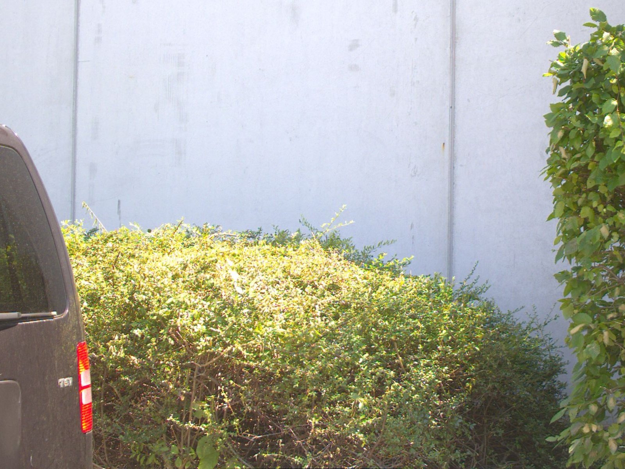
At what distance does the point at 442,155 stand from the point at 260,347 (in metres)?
2.73

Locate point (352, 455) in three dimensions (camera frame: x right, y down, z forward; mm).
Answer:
(149, 812, 4951)

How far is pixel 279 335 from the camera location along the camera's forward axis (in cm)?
509

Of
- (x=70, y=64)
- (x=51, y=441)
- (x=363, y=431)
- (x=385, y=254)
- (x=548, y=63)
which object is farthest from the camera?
(x=70, y=64)

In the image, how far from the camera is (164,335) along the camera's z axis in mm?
5274

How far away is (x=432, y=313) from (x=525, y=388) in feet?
2.81

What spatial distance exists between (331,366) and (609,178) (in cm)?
123

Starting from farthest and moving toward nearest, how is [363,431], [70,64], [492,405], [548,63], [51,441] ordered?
[70,64]
[548,63]
[492,405]
[363,431]
[51,441]

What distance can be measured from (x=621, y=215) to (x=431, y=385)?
0.96m

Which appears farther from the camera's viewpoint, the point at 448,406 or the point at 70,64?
the point at 70,64

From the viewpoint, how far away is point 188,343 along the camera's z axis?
5.31 metres

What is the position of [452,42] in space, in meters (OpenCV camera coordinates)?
(0.78, -1.06, 7.45)

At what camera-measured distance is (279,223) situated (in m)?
8.11

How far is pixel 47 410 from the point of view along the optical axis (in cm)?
400

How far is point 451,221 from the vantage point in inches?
294

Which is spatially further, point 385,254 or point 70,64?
point 70,64

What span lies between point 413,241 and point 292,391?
9.06ft

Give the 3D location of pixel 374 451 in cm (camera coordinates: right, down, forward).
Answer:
(23, 79, 490)

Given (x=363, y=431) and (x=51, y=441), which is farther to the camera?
(x=363, y=431)

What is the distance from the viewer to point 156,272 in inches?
222

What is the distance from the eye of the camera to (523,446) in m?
6.08

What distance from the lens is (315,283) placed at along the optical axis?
5.47m

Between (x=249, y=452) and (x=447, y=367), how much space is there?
33.7 inches
